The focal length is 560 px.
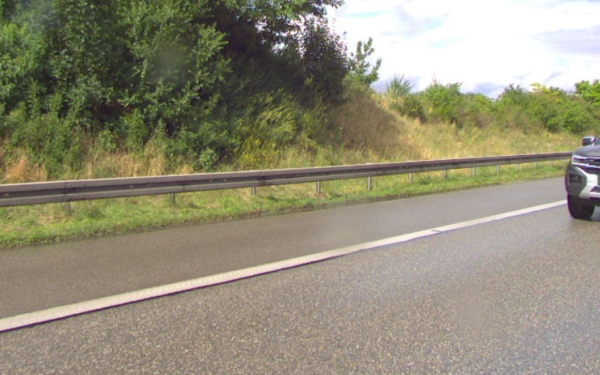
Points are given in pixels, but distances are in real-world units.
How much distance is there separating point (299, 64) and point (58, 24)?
10.8 m

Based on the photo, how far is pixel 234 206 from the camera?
10.3m

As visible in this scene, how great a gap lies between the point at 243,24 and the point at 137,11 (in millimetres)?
5186

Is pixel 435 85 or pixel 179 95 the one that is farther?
pixel 435 85

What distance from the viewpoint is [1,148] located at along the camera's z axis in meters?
10.6

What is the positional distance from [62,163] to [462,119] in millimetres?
28591

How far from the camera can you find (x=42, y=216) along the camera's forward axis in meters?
8.22

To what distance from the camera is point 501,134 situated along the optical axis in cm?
3752

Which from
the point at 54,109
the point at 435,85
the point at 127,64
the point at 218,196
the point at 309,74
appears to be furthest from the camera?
the point at 435,85

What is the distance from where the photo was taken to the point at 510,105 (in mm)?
45871

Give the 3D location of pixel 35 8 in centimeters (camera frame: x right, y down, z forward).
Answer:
(-609, -395, 1207)

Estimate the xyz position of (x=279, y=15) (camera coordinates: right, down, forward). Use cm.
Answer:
(-61, -488, 1632)

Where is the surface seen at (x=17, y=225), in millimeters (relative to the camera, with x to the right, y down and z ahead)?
(-4054, 546, 7750)

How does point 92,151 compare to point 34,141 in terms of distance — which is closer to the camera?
point 34,141

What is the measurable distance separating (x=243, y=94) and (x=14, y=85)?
7.23 m

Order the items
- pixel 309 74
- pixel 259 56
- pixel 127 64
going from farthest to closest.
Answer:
pixel 309 74
pixel 259 56
pixel 127 64

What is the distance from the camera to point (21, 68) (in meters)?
11.5

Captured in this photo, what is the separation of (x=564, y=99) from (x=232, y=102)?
44.3 metres

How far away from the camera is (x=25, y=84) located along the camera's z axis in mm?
11654

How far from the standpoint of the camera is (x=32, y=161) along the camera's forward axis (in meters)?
10.9

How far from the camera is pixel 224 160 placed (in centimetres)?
1470

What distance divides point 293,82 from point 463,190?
27.0ft

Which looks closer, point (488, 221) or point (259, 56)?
point (488, 221)
